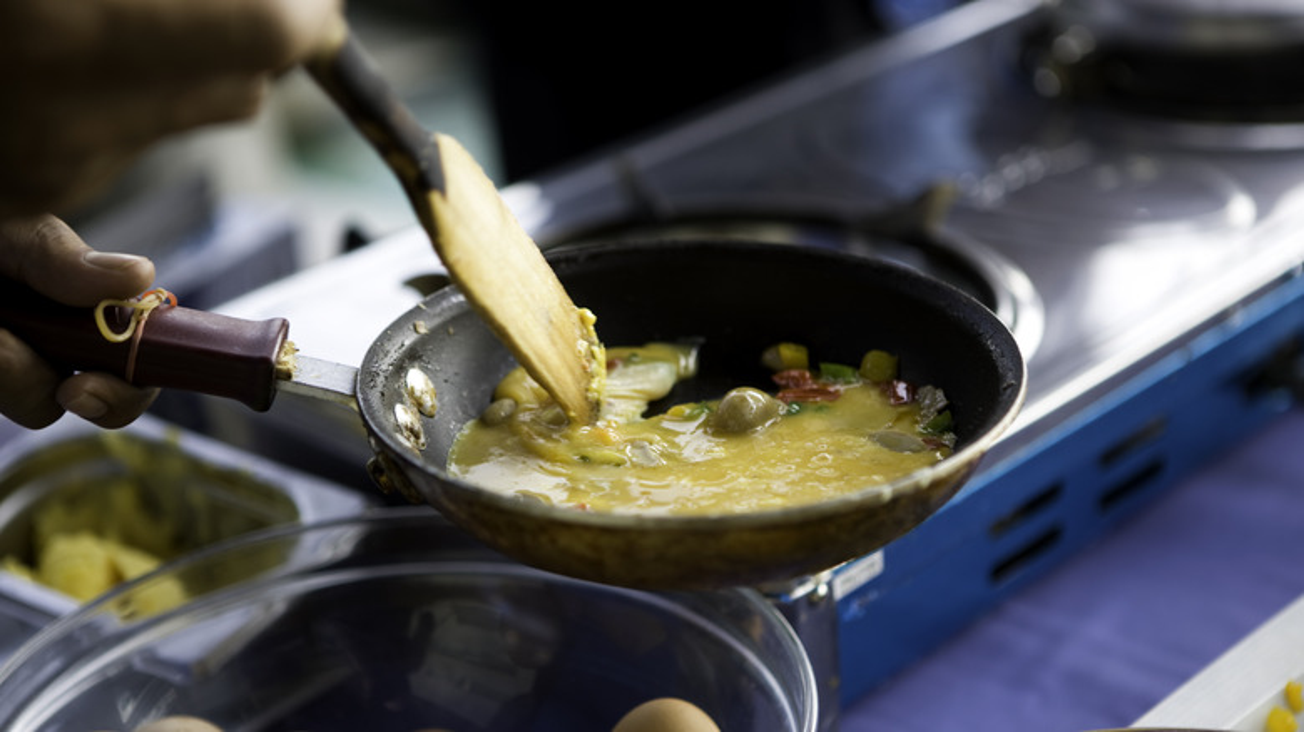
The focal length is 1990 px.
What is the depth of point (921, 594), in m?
0.74
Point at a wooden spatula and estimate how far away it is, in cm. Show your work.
Position in the image: (473, 233)
Endpoints: (333, 42), (597, 400)
Size in the image = sqrt((597 - 333)^2 + (400 - 42)^2) = 445 px
True size ≈ 13.1 cm
Depth = focal length * true size / size in the image = 1990 * 13.1 / 445 = 58.6 cm
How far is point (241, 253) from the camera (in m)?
1.03
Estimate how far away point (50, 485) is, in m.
0.81
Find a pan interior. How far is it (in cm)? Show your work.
Position in the image: (721, 326)
Endpoints: (375, 346), (992, 316)
Size in the image = sqrt((992 - 375)^2 + (346 - 316)^2) = 618 px
True size ≈ 20.9 cm
Depth = focal length * true size / size in the image = 1990 * 20.9 / 618 = 67.3 cm
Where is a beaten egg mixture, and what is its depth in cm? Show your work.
Position in the image: (709, 438)
Endpoints: (448, 458), (945, 423)
Size in the image = sqrt((945 - 448)^2 + (458 - 423)^2) = 498 px
True size ≈ 16.0 cm
Depth = focal length * true size / size in the image = 1990 * 16.0 / 498 = 63.9 cm
